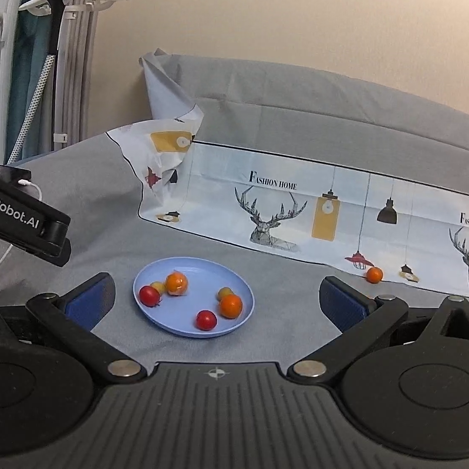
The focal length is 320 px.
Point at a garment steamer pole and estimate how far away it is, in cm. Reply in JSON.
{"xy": [52, 48], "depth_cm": 76.0}
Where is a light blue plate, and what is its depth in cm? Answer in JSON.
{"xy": [242, 320], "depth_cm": 46.3}
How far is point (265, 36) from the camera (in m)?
0.891
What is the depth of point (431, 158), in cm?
70.1
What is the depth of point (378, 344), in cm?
6.7
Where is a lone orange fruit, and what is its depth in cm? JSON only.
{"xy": [373, 275], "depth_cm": 61.2}
